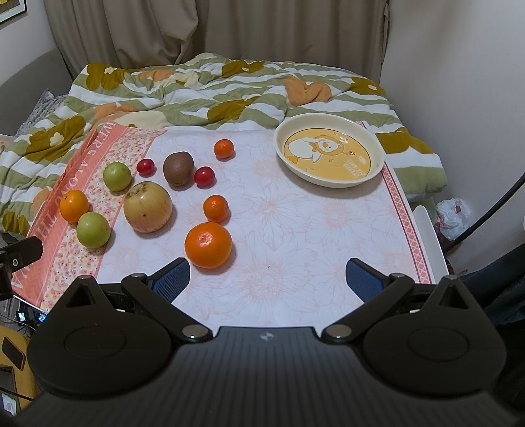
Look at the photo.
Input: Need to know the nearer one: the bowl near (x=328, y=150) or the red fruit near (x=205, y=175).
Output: red fruit
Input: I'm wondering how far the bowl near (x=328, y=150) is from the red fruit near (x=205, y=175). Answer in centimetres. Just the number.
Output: 23.1
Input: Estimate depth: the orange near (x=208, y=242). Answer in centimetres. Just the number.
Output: 27.8
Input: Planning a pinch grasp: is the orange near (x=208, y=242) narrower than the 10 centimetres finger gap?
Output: Yes.
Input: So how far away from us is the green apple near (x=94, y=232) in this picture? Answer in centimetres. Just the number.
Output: 28.6
